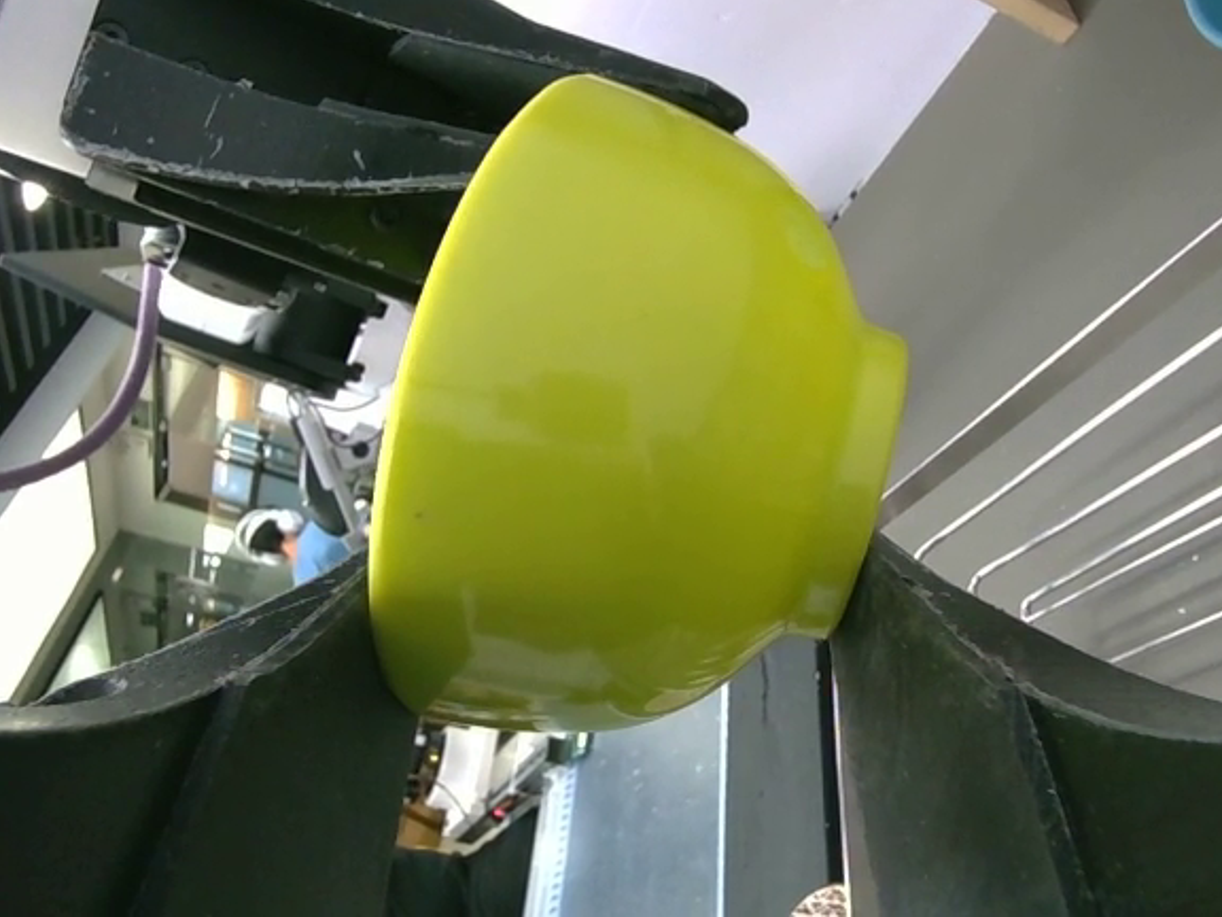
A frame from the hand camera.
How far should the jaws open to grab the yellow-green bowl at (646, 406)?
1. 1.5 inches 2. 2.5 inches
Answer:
2
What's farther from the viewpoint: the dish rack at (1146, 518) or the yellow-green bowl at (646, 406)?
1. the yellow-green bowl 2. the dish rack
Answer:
2
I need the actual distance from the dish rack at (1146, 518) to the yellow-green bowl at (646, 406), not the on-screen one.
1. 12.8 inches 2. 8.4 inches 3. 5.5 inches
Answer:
1
